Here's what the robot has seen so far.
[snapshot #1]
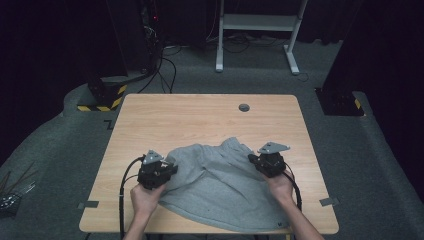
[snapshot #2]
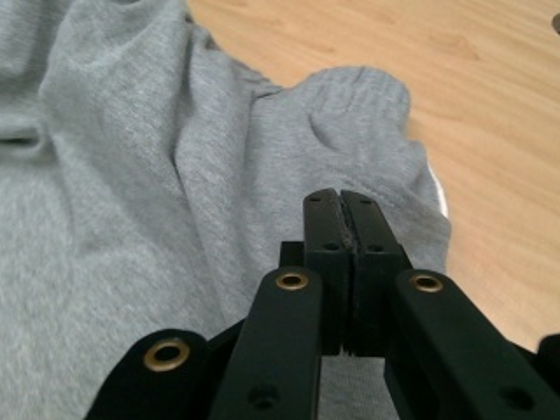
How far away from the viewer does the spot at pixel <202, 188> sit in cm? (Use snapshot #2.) About 16.7 cm
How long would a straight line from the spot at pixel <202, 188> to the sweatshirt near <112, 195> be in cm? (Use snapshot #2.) About 5.0 cm
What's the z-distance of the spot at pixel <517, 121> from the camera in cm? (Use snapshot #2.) About 21.8 cm
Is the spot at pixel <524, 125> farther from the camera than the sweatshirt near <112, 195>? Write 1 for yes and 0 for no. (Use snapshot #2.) 1
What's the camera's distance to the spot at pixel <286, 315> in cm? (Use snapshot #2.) About 6.5 cm
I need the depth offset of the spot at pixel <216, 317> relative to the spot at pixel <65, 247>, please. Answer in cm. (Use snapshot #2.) About -2.9 cm
